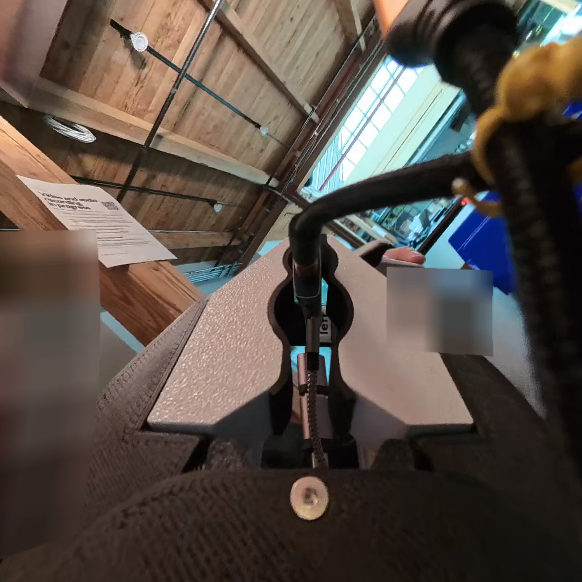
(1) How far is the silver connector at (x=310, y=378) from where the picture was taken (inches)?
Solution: It's 6.5 inches away.
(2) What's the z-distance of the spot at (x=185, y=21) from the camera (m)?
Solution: About 2.690 metres from the camera.
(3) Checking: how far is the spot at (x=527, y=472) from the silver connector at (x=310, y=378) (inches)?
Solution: They're about 4.5 inches apart.
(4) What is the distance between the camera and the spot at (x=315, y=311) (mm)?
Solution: Approximately 128 millimetres.
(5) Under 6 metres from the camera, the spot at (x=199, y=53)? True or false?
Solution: True.
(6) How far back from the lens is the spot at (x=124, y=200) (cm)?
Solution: The spot at (x=124, y=200) sits about 351.3 centimetres away.
